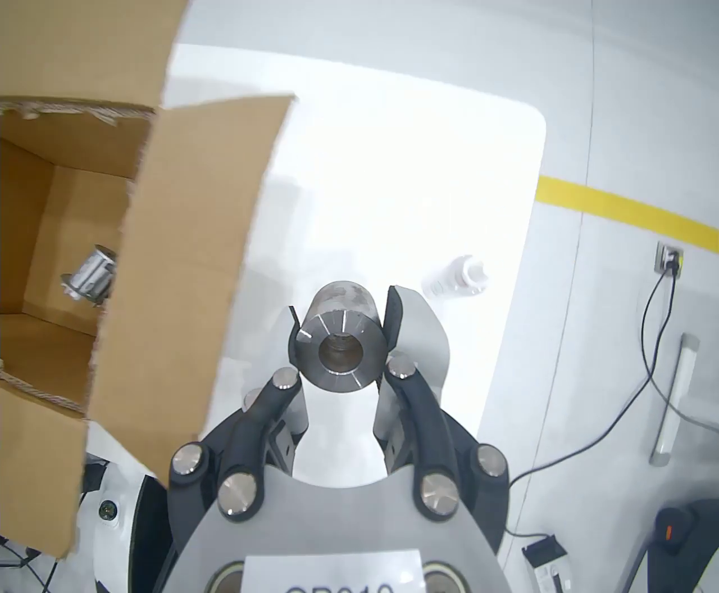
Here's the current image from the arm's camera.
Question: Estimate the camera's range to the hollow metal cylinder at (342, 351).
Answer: 11.0 cm

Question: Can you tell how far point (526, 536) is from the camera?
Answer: 82.1 cm

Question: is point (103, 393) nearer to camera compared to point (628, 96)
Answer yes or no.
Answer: yes

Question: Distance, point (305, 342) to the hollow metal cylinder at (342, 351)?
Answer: 1.5 cm

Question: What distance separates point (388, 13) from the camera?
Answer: 102.0 cm

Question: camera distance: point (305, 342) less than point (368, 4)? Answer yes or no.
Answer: yes

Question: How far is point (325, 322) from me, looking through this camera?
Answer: 10.5 cm

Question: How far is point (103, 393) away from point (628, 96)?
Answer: 175.6 cm

